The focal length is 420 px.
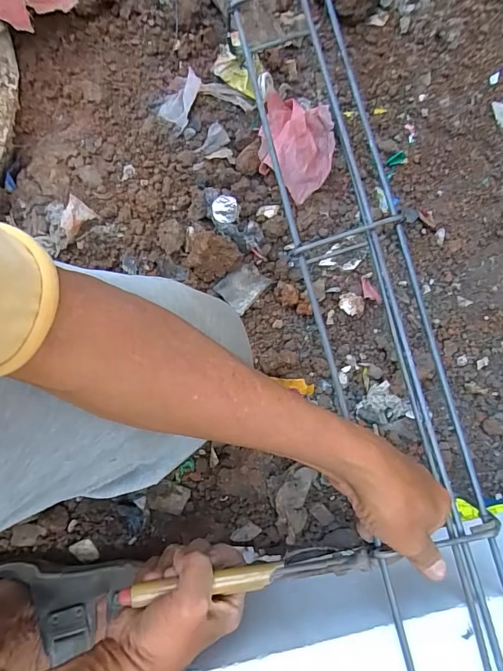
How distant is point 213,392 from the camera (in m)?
0.289

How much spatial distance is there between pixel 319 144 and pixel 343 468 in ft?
1.733

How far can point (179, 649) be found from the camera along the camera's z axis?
1.070ft

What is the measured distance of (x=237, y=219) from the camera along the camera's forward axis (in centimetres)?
61.6

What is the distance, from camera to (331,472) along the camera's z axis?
0.330m

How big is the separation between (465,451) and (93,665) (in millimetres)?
522

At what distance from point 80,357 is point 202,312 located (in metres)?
0.119

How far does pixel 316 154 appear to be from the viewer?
0.648 meters

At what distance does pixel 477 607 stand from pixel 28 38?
0.922 meters

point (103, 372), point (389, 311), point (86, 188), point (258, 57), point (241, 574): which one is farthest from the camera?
point (258, 57)

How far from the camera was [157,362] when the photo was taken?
27.5 centimetres

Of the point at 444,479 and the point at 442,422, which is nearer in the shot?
the point at 444,479

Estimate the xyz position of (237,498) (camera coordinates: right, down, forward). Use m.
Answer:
(-0.019, 0.224, 0.572)

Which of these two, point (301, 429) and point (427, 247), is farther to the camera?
point (427, 247)

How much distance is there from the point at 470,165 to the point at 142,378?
2.183ft

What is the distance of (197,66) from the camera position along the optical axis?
0.688 meters

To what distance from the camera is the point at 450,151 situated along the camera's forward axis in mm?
685

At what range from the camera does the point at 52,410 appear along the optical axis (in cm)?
31.7

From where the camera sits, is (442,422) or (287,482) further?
(442,422)

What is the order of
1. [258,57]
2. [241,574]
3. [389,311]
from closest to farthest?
[241,574] < [389,311] < [258,57]

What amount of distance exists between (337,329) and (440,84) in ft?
1.526

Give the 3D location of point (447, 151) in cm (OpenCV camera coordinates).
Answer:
(32.2, -30.2, 68.4)

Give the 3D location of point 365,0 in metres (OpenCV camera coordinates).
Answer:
(0.192, -0.564, 0.702)
